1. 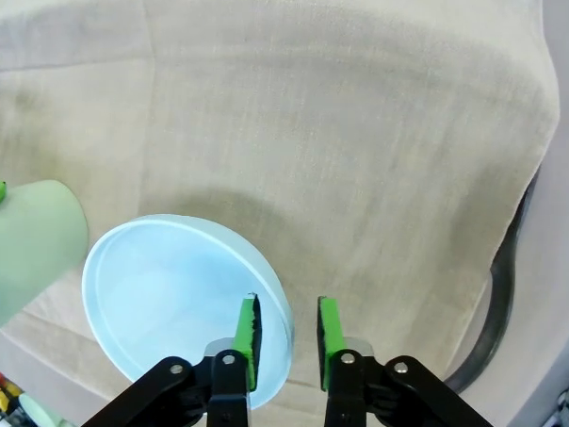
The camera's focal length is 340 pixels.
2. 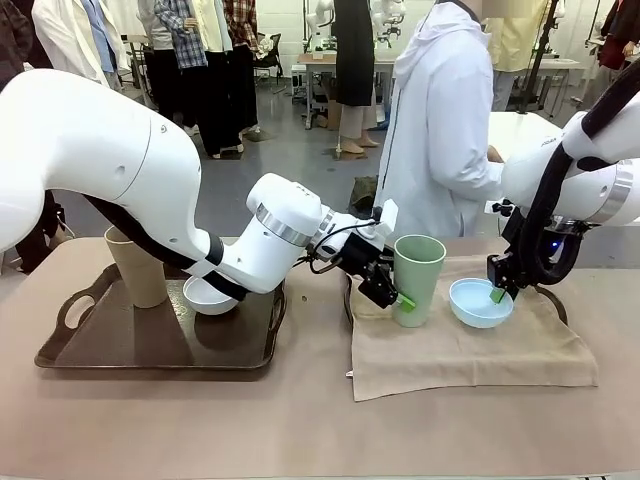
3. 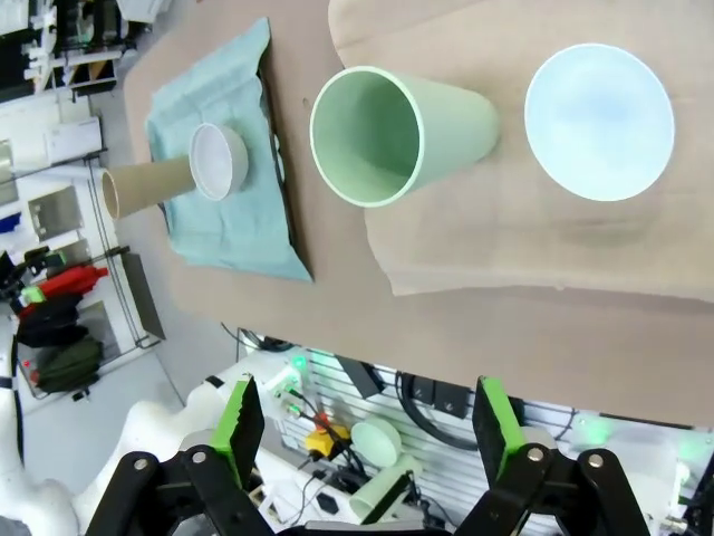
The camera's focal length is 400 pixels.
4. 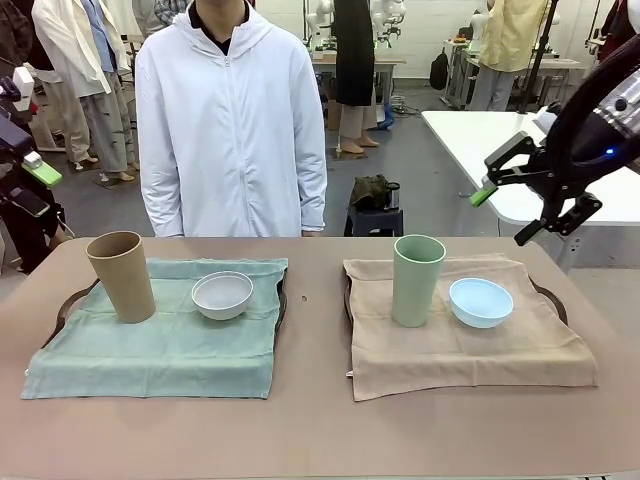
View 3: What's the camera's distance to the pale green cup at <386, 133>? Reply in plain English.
I'd estimate 0.313 meters.
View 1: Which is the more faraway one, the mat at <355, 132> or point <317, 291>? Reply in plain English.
That's point <317, 291>.
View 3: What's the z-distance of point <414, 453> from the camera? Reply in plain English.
0.798 meters from the camera.
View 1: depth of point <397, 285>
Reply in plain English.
Point <397, 285> sits about 0.180 meters away.
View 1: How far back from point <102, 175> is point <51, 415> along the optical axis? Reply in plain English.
Point <51, 415> is farther by 0.331 meters.
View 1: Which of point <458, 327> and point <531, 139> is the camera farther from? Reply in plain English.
The farther one is point <458, 327>.
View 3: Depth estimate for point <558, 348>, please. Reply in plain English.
Roughly 0.377 meters from the viewpoint.
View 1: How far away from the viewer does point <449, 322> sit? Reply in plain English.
I'd say 0.178 meters.
